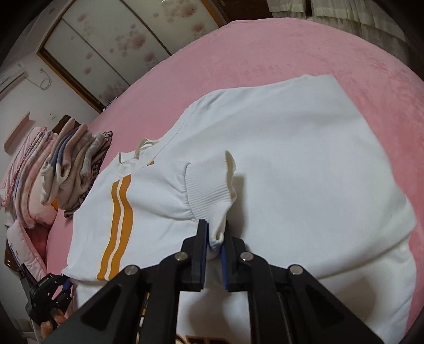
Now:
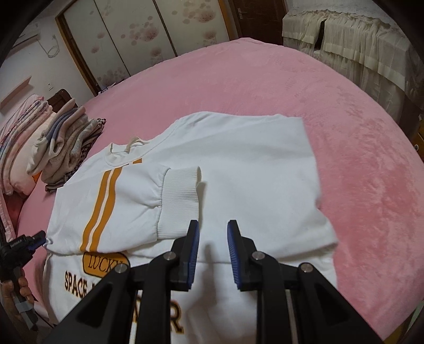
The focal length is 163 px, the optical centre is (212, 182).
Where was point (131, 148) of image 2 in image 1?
[141, 152]
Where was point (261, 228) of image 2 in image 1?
[333, 224]
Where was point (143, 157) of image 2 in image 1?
[155, 159]
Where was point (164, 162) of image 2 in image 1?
[182, 158]
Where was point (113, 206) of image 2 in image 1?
[129, 224]
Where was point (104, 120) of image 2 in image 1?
[110, 133]
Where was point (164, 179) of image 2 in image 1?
[185, 180]
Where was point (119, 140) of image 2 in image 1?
[129, 148]
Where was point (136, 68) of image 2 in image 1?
[134, 76]
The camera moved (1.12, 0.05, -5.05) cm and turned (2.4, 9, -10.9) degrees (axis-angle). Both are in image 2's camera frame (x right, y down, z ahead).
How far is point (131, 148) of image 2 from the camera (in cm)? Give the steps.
In image 1: (141, 152)
Lens distortion: too large to triangulate
Estimated depth ≈ 27.7 cm
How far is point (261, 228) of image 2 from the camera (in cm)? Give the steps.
In image 1: (333, 224)
Lens distortion: too large to triangulate
Estimated depth ≈ 13.6 cm
